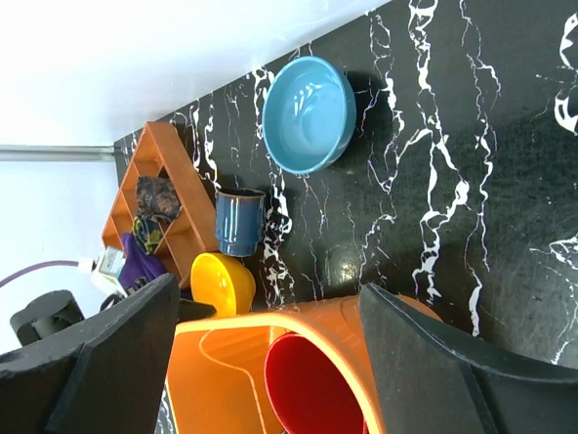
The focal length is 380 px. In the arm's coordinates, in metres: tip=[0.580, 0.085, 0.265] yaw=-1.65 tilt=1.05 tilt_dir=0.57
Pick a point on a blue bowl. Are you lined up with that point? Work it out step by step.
Blue bowl: pixel (309, 109)
Where the gripper would land, going straight down: (486, 238)
Error right in the image ≈ -0.181 m
Error up in the image ≈ 0.132 m
Image right, in the arm's axes = (cos(yaw), sin(yaw)) = (cos(-1.65), sin(-1.65)) = (-0.079, -0.997)
Image up, in the arm's axes = (-sin(yaw), cos(yaw)) = (0.997, -0.079)
Move = error right × image right + error up × image up = -0.181 × (-0.079, -0.997) + 0.132 × (0.997, -0.079) = (0.146, 0.170) m
Goal = tip + move = (0.580, 0.085) + (0.146, 0.170) = (0.726, 0.255) m
Distance to move = √(0.146² + 0.170²) = 0.224 m
Lined up (within 0.02 m)? 0.224 ≥ 0.02, so no
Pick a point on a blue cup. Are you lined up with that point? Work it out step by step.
Blue cup: pixel (238, 205)
Where the gripper would land, going straight down: (486, 238)
Error right in the image ≈ -0.263 m
Error up in the image ≈ 0.026 m
Image right, in the arm's axes = (cos(yaw), sin(yaw)) = (cos(-1.65), sin(-1.65)) = (-0.079, -0.997)
Image up, in the arm's axes = (-sin(yaw), cos(yaw)) = (0.997, -0.079)
Move = error right × image right + error up × image up = -0.263 × (-0.079, -0.997) + 0.026 × (0.997, -0.079) = (0.047, 0.260) m
Goal = tip + move = (0.580, 0.085) + (0.047, 0.260) = (0.627, 0.345) m
Distance to move = √(0.047² + 0.260²) = 0.264 m
Lined up (within 0.02 m)? 0.264 ≥ 0.02, so no
